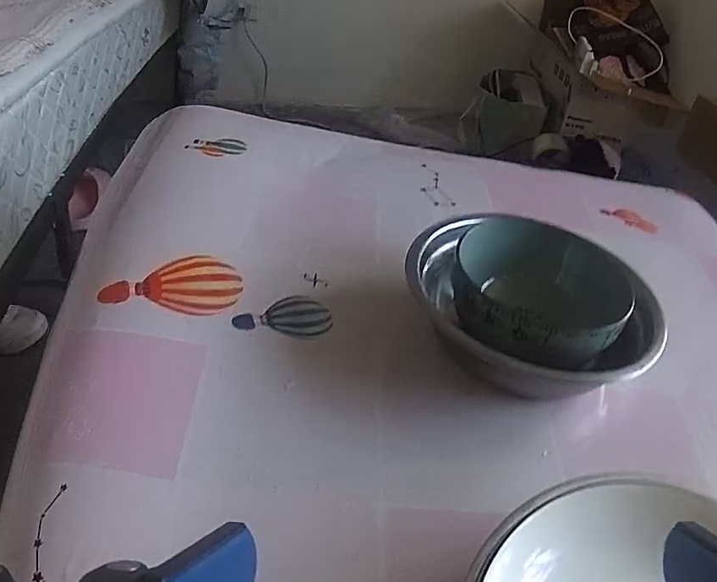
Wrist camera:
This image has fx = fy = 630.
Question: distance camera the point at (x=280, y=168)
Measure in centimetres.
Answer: 54.5 cm

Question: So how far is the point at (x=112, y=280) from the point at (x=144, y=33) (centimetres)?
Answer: 106.8 cm

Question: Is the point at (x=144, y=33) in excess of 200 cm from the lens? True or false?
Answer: false

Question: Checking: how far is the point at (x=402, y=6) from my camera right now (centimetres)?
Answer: 167.9 cm

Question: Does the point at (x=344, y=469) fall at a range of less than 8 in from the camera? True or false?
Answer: false

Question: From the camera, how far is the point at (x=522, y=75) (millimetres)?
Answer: 1679 mm

